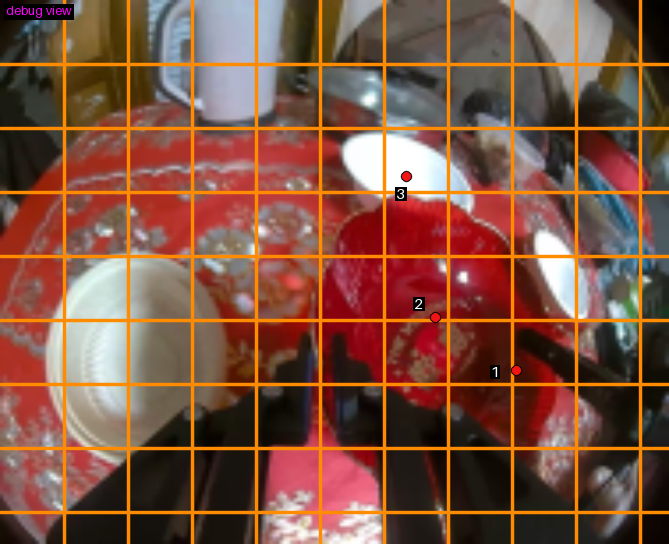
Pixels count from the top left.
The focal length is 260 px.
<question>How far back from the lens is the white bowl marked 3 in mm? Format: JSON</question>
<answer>{"value_mm": 284}</answer>
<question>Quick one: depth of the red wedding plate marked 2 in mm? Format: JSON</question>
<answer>{"value_mm": 169}</answer>
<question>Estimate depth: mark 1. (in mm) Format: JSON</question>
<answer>{"value_mm": 129}</answer>
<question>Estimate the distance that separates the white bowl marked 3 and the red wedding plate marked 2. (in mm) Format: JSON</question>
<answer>{"value_mm": 189}</answer>
